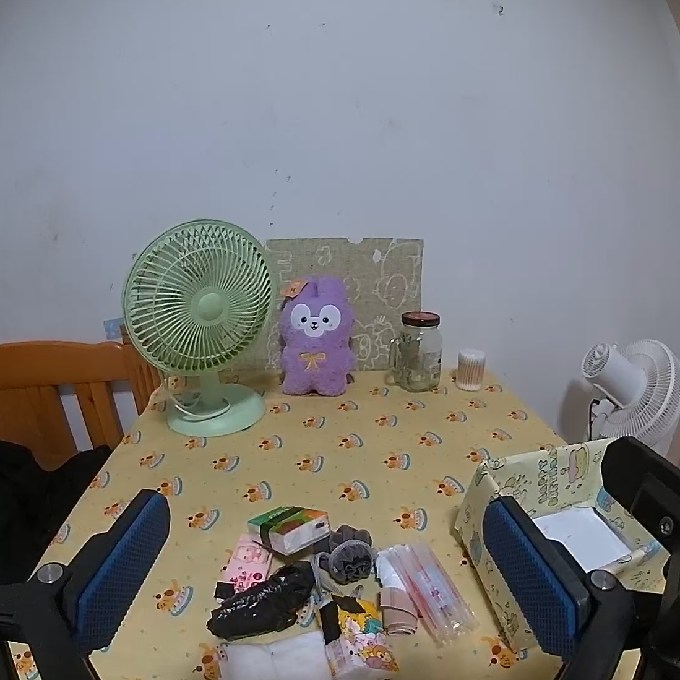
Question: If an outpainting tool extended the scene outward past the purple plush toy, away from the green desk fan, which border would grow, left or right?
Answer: right

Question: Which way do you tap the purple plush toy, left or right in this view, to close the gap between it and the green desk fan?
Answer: left

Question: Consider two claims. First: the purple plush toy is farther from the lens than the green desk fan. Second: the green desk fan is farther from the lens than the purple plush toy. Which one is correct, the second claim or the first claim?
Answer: the first claim

